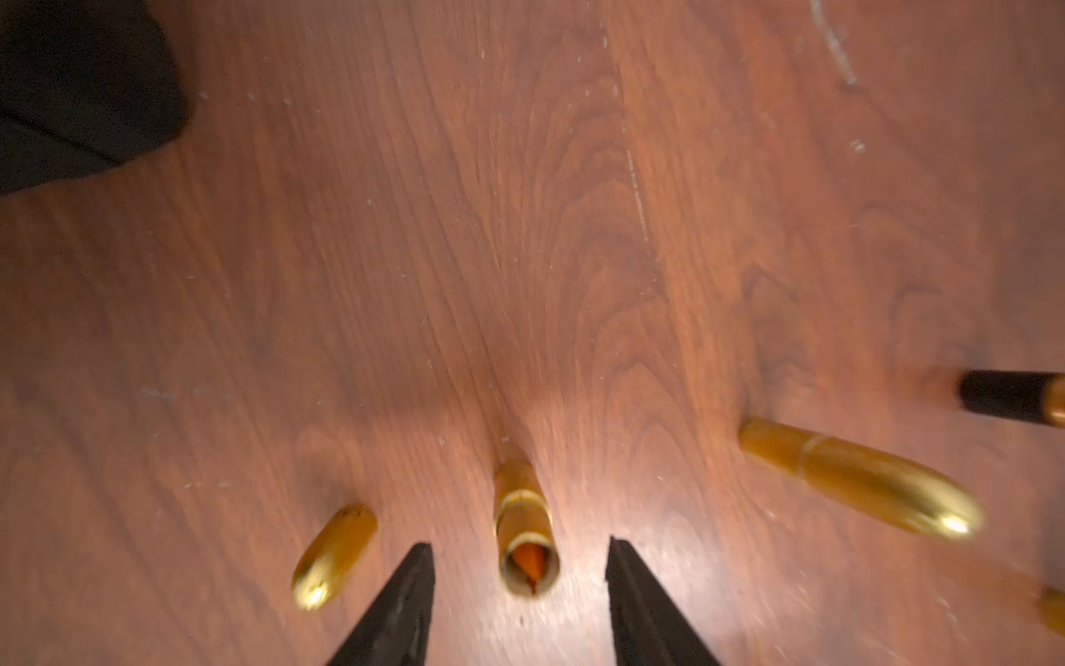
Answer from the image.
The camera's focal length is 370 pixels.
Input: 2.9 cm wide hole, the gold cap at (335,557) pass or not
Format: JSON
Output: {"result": true}
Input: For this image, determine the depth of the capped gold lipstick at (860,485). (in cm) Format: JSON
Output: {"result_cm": 11.7}
